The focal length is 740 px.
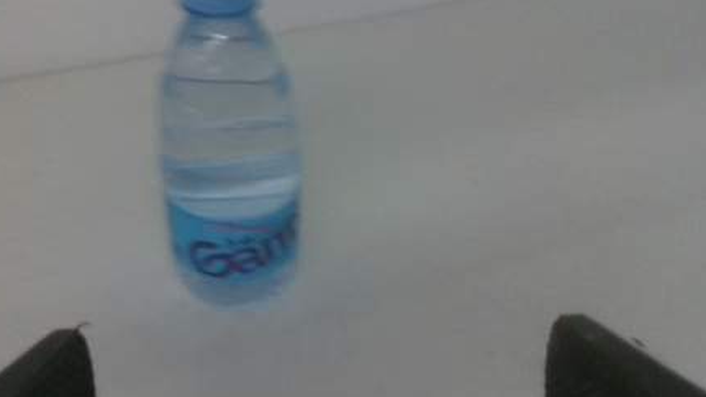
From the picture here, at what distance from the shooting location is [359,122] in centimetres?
50.1

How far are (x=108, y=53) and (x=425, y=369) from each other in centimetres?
35.4

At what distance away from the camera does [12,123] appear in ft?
1.535

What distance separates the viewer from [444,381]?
334 mm

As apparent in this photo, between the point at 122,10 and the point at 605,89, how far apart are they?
0.354m

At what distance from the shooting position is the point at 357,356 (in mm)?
340

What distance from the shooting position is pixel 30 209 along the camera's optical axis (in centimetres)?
40.4

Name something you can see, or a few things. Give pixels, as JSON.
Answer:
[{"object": "water bottle", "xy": [235, 138]}]

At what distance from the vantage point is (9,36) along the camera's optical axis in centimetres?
50.6

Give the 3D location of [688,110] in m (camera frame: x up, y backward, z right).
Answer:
(0.060, -0.527, 0.228)

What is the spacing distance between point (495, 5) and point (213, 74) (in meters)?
0.433

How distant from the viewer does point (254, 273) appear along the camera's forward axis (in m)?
0.344

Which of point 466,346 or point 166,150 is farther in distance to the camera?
point 466,346

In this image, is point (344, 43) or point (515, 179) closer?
point (515, 179)

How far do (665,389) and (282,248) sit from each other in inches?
10.46

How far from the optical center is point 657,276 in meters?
0.397

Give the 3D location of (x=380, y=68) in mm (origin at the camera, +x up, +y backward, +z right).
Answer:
(98, -561, 21)

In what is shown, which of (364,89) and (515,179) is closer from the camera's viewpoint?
(515,179)
